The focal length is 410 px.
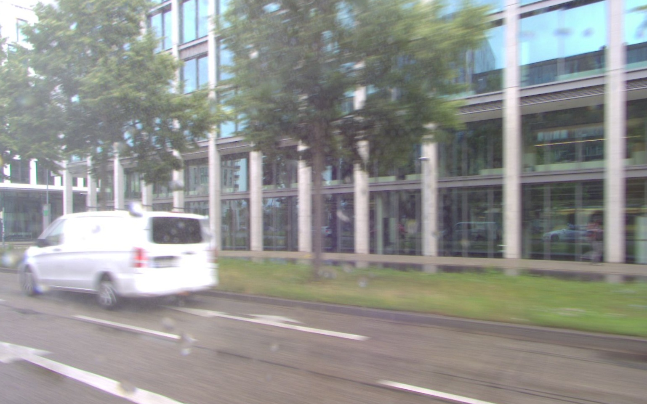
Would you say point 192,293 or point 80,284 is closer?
point 192,293

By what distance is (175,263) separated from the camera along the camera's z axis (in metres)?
7.37

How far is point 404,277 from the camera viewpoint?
11414 mm

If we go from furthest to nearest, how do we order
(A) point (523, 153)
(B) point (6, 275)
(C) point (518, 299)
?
1. (A) point (523, 153)
2. (B) point (6, 275)
3. (C) point (518, 299)

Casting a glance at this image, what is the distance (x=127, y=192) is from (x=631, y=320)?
134 ft

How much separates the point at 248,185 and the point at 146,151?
14.6 meters

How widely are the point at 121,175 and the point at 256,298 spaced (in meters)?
30.0

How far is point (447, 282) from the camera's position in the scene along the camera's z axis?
36.6 ft

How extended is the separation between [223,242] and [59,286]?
3.75m

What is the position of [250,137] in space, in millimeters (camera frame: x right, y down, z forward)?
(-2068, -1742, 11854)

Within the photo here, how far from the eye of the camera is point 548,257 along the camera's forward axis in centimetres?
1882

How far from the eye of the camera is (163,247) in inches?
284

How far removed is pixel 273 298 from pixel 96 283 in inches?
135

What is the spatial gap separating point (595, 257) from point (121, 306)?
15.9m

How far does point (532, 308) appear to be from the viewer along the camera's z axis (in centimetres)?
702

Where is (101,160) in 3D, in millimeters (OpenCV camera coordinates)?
(-8271, -1486, 15680)

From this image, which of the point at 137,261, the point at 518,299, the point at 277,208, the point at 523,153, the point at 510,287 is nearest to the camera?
the point at 137,261

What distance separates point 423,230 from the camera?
65.6 ft

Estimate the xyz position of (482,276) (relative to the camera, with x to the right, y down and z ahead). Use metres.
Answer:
(4.82, 2.18, 12.35)

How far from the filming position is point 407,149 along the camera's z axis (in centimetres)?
1203

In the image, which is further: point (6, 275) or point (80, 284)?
point (6, 275)

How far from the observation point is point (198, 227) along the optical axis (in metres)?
7.87

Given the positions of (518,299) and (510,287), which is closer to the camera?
(518,299)
